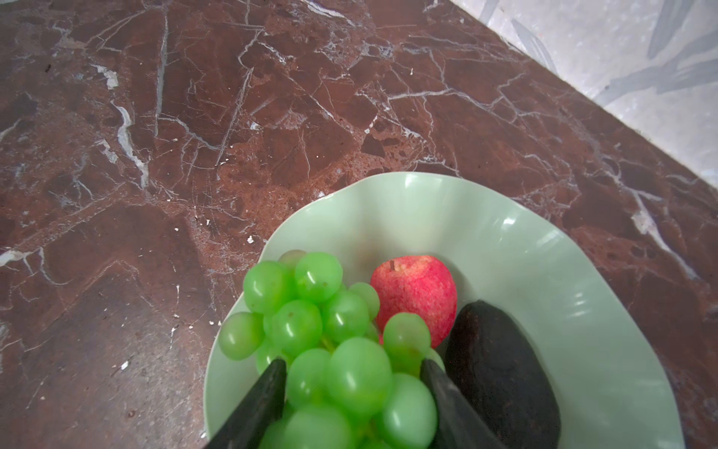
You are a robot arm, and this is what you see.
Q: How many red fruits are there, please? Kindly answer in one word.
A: One
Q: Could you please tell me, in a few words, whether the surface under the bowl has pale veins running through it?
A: Yes, it does.
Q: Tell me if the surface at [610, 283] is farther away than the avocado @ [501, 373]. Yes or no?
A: Yes.
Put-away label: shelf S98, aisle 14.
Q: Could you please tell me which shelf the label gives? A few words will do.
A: Shelf S98
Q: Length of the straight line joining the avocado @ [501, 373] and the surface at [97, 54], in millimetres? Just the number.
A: 504
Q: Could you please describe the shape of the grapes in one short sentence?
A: The grapes are round to slightly oval.
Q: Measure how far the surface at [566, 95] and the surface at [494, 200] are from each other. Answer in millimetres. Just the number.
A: 257
